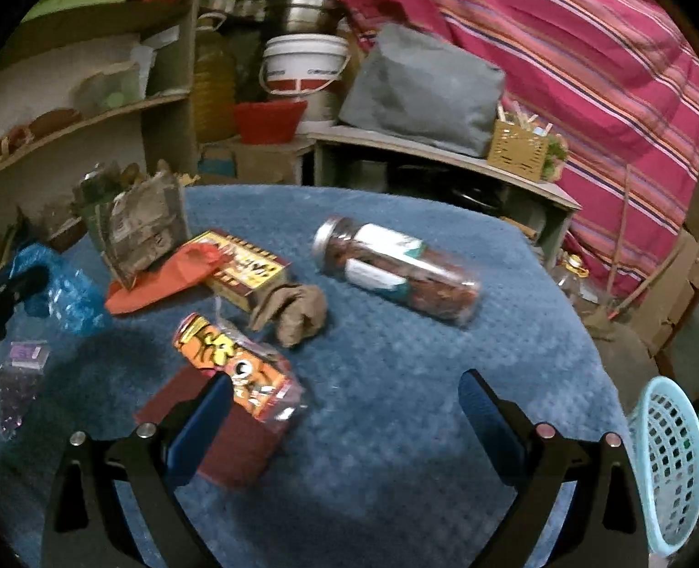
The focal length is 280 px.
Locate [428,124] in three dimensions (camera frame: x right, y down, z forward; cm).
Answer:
(22.4, -44.9, 67.9)

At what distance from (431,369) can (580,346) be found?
7.15 inches

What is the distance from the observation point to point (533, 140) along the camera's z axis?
0.549 m

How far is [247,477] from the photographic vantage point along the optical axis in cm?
11.7

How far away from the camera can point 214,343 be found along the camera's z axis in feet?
0.537

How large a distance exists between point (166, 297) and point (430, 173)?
0.806m

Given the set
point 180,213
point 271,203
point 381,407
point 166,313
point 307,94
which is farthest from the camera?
point 307,94

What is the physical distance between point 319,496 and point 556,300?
0.317 m

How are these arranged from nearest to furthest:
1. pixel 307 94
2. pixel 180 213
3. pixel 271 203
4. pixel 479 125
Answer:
pixel 180 213
pixel 271 203
pixel 479 125
pixel 307 94

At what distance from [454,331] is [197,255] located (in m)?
0.241

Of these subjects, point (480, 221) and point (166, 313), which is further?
point (480, 221)

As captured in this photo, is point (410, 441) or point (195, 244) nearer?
point (410, 441)

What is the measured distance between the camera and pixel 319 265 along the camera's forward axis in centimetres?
26.5

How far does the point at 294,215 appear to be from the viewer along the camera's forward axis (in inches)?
13.82

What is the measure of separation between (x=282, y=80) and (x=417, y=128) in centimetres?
48.2

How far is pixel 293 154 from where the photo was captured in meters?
0.631

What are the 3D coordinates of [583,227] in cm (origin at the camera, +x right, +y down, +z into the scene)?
(105.0, -25.8, 91.7)

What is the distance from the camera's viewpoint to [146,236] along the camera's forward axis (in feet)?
0.787

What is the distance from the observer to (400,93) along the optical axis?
0.662m

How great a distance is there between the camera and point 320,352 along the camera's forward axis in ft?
0.666

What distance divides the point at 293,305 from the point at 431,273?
112 millimetres

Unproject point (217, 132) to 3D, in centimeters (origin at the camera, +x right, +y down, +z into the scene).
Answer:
(-43.7, -50.8, 76.4)

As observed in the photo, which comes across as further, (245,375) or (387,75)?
(387,75)
